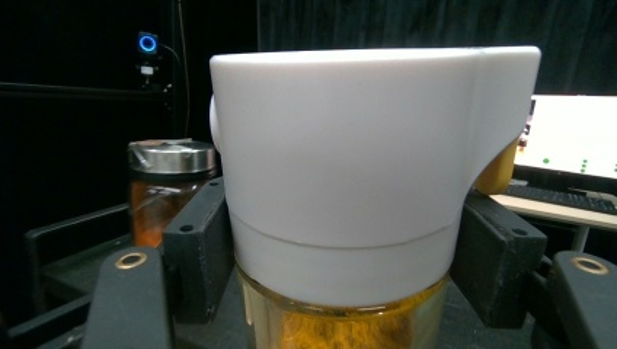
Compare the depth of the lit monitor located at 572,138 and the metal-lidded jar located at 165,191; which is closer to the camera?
The metal-lidded jar
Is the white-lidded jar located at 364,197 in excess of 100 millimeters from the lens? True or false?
False
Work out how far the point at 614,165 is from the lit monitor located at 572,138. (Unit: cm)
18.3 centimeters
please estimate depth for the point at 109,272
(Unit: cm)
6.1 centimeters
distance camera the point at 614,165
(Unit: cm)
134.9 centimeters
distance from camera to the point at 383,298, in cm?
6.7 centimeters
